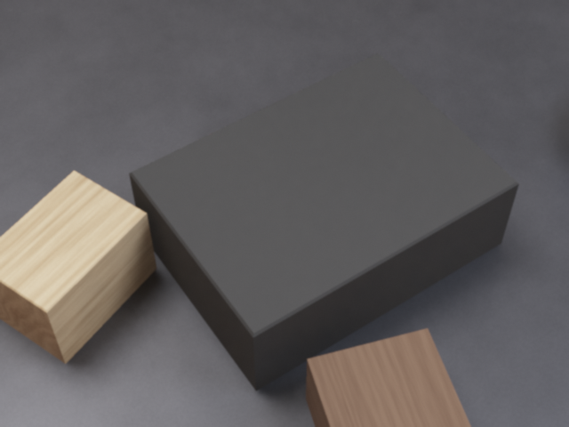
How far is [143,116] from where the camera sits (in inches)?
15.75

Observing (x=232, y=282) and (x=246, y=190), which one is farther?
(x=246, y=190)

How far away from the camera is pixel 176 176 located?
33.2cm

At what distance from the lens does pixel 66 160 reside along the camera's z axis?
0.39m

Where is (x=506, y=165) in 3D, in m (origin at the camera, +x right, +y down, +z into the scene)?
(0.089, -0.019, 0.383)

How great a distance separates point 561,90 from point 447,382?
0.556 ft

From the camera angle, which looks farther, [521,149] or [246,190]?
[521,149]

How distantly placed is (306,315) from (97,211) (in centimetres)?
8.1

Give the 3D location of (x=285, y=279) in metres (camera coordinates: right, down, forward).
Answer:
(0.000, 0.021, 0.305)

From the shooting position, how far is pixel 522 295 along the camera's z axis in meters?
0.34

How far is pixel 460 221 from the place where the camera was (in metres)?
0.32

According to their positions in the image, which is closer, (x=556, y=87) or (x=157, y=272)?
(x=157, y=272)

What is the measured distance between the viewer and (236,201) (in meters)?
0.33

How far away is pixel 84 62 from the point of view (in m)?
0.42

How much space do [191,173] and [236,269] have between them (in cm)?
4.4

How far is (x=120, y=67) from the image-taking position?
0.42 meters

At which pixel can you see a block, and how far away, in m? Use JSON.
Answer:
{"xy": [72, 264], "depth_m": 0.313}

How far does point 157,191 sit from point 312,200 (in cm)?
5.3
